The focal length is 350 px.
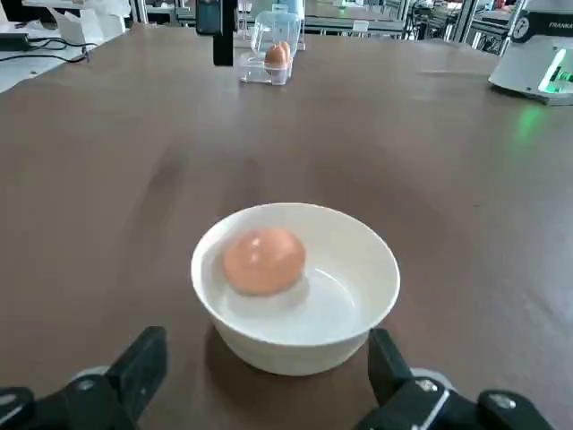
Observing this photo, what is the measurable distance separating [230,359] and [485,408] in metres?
0.143

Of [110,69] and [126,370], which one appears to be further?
[110,69]

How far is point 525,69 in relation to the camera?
2.289 ft

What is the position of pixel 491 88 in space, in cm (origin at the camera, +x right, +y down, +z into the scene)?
(45.5, -29.4, 76.8)

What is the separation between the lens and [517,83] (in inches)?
28.09

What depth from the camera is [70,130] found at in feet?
1.505

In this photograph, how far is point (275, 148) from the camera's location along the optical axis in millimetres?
445

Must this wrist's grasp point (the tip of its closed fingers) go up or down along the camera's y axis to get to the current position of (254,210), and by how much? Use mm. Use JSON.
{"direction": "up", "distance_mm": 58}

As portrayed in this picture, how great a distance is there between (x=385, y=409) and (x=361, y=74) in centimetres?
82.5

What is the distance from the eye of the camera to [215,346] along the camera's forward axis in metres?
0.207

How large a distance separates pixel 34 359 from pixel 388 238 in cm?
26.2

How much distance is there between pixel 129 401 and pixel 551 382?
0.738 feet

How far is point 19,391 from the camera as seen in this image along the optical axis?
9.4cm

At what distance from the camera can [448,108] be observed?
621mm

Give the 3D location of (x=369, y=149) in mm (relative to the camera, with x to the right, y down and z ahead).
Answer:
(107, -93, 458)

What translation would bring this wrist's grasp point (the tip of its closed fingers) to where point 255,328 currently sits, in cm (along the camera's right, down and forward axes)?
(-1.1, 1.5, 5.6)

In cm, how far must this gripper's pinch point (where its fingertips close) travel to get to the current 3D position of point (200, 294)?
4.6

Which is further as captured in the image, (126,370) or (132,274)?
(132,274)

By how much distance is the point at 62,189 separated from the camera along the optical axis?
1.111 feet

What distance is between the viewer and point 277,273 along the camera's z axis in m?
0.220

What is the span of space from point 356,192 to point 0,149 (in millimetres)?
412

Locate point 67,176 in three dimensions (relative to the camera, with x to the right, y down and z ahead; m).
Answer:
(-0.230, -0.046, 0.360)

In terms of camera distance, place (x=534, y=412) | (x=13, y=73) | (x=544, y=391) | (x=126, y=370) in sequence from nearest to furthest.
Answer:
(x=534, y=412) < (x=126, y=370) < (x=544, y=391) < (x=13, y=73)

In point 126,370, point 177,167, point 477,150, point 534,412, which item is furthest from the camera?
point 477,150

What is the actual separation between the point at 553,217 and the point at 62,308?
0.435 metres

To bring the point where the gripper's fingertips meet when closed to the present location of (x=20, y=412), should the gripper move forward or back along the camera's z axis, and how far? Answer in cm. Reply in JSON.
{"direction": "back", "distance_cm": 6.7}

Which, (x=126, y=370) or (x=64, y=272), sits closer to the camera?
(x=126, y=370)
